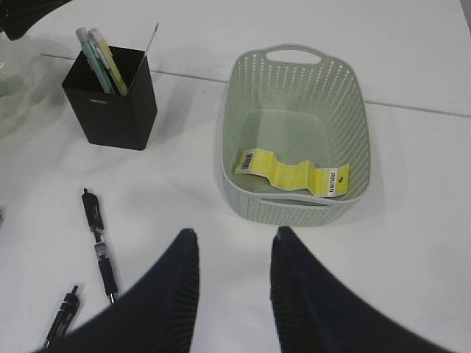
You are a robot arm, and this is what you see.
### To grab the basket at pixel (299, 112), do I steer left or right?
right

### I need to center on the pen at pixel (90, 200). Shift left or right?
left

### Camera distance of the yellow waste paper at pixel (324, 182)? Give it in mm. Just the number.
438

### The yellow waste paper sideways from the fingers: how far? Give it in mm. Just the number. Positive means right.
+116

